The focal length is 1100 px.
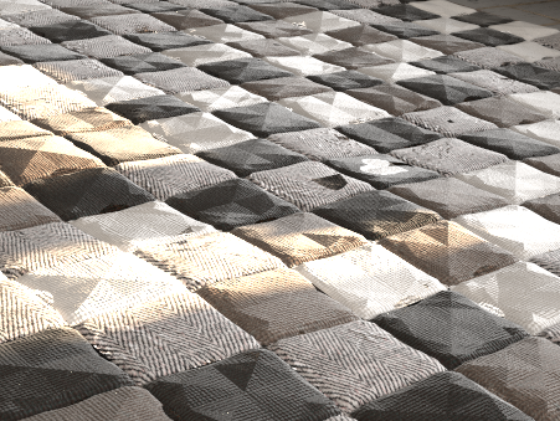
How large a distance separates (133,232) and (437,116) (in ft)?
1.86

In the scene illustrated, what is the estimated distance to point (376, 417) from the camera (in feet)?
2.53

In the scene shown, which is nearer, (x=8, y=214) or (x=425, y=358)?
(x=425, y=358)

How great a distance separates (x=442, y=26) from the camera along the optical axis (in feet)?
6.47

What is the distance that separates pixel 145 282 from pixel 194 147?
378 mm

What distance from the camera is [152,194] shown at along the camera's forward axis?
1.14m

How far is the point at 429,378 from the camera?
820 mm

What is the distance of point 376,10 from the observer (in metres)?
2.06

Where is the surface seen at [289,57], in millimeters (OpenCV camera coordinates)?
(16, -237, 1699)

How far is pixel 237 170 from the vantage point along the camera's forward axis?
1.21 meters

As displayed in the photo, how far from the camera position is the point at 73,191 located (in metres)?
1.13

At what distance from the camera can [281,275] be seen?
3.16 ft

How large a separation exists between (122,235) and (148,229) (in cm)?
3

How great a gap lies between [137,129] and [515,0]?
1286 millimetres

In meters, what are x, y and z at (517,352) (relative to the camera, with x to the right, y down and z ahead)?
(0.19, 0.11, 0.87)

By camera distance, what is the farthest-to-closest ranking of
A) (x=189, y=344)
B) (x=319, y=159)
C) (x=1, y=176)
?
(x=319, y=159) → (x=1, y=176) → (x=189, y=344)

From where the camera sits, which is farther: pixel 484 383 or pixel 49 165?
pixel 49 165

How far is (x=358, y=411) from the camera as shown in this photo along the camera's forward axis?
30.7 inches

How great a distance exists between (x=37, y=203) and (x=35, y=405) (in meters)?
0.38

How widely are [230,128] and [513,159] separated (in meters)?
0.35

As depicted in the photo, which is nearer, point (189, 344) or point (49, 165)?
point (189, 344)

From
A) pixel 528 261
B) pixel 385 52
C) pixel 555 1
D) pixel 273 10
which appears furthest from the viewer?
pixel 555 1

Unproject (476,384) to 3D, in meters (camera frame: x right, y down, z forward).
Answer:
(0.15, 0.13, 0.81)
